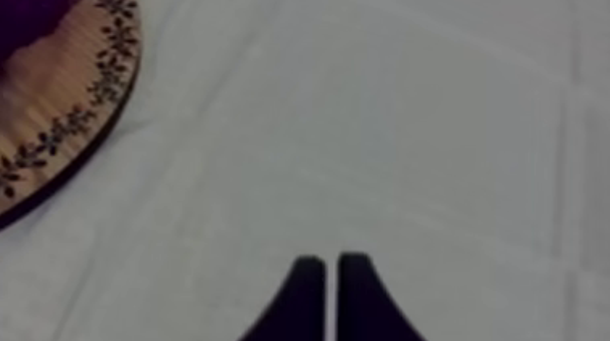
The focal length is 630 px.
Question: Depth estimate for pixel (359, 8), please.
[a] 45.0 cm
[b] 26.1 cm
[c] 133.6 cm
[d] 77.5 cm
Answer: a

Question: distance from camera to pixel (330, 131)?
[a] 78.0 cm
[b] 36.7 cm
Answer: b

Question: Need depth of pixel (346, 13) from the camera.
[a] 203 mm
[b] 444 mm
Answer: b

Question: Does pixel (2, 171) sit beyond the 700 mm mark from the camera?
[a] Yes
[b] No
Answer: b

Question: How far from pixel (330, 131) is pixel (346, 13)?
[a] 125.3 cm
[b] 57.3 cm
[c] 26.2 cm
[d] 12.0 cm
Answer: d

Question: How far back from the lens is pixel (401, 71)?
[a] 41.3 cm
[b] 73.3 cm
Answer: a

